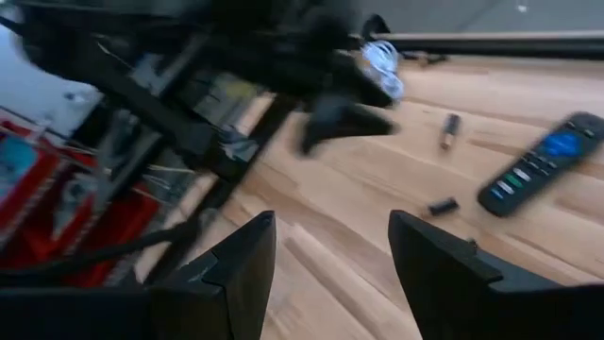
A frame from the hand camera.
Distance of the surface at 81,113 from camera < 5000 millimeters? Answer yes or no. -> Yes.
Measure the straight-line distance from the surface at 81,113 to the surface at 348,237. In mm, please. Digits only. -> 2637
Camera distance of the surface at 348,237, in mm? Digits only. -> 444
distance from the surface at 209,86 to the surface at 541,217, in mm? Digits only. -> 3518
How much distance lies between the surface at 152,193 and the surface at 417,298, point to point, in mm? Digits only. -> 2585
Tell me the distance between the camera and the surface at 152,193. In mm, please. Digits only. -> 2357
